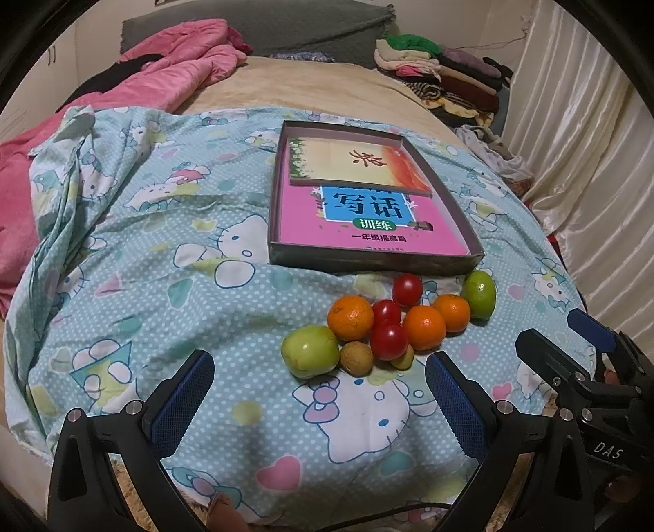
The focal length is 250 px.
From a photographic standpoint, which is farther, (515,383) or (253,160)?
(253,160)

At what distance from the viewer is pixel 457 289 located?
0.247m

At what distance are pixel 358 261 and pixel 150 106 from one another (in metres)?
0.523

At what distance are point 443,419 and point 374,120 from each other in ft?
2.056

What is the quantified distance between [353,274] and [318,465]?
16.2 centimetres

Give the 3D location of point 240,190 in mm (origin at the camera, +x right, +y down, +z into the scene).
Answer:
(-97, -108, 279)

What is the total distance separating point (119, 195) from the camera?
250 mm

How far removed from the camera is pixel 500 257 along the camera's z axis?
0.955 ft

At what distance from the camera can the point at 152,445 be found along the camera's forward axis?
5.1 centimetres

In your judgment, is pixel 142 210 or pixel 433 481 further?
pixel 142 210

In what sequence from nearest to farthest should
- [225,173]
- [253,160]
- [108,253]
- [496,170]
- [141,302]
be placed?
[141,302] → [108,253] → [225,173] → [253,160] → [496,170]

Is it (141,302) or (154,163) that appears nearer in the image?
(141,302)

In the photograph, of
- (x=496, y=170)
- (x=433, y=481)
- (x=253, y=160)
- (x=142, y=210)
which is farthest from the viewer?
(x=496, y=170)

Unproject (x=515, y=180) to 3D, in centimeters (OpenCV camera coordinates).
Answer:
(105.4, -54.3, 99.6)

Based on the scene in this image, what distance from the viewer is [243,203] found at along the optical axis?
262 mm

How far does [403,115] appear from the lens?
0.619m

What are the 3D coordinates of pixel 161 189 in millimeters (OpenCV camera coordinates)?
(-202, -114, 257)

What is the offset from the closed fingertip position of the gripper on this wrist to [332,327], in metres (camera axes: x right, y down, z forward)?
(0.009, 0.003, 0.067)

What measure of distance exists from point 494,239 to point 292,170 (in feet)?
1.010

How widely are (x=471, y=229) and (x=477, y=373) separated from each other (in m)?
0.163

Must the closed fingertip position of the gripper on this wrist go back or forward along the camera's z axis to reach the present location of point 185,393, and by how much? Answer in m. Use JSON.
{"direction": "back", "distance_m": 0.053}

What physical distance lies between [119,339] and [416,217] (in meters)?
0.347

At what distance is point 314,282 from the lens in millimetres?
217

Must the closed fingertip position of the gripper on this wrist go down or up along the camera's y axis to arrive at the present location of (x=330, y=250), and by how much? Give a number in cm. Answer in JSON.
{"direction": "up", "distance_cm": 6.0}

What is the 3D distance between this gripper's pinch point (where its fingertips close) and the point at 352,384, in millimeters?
70

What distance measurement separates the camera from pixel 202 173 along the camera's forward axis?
0.929 ft

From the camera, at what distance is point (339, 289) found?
0.220 meters
